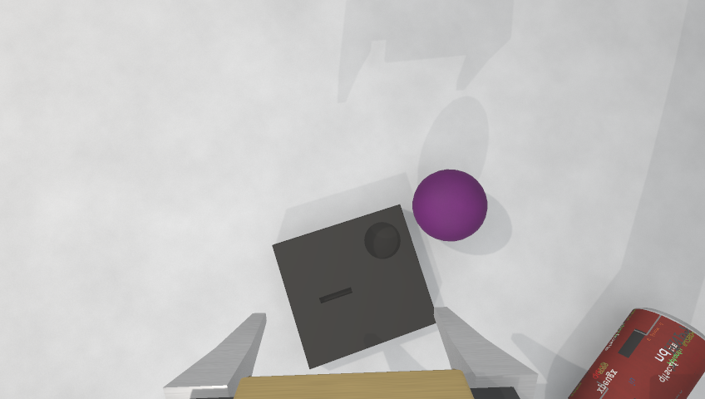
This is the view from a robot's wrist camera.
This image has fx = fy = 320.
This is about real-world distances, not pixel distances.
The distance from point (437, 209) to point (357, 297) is 9.2 centimetres.
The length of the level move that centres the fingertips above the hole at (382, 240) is 4.8 centimetres.
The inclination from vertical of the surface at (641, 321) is 3 deg.
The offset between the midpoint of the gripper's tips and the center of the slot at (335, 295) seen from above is 0.9 centimetres.
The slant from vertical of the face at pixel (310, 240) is 90 deg.
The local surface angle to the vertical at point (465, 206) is 83 deg.
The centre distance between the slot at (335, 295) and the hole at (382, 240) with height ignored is 5.6 centimetres.
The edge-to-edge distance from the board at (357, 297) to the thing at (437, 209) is 0.8 centimetres.
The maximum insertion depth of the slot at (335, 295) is 0.5 centimetres.
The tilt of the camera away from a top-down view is 7 deg.
